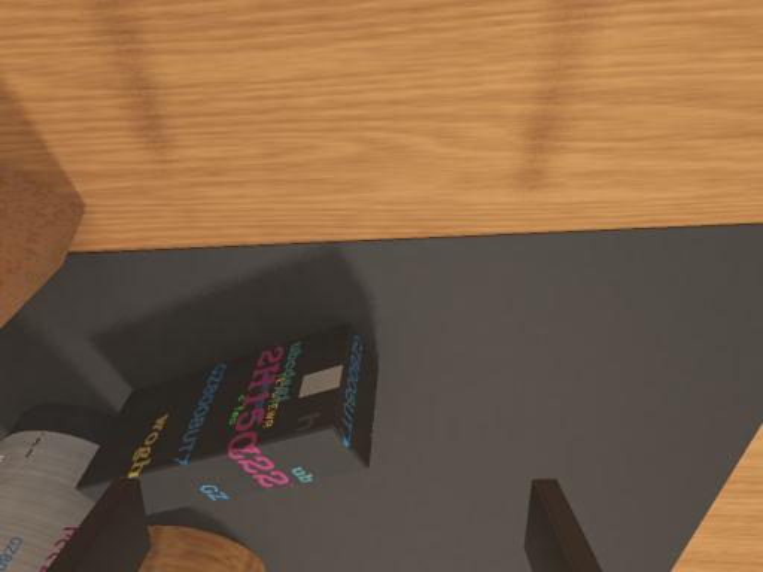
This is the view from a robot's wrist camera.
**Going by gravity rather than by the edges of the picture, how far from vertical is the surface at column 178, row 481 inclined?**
~90 degrees

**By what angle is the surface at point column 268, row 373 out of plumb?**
~0 degrees

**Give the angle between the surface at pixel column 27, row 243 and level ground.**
~90 degrees

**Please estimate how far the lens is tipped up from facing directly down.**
~39 degrees

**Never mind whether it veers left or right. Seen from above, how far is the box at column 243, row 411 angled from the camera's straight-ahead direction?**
~60 degrees

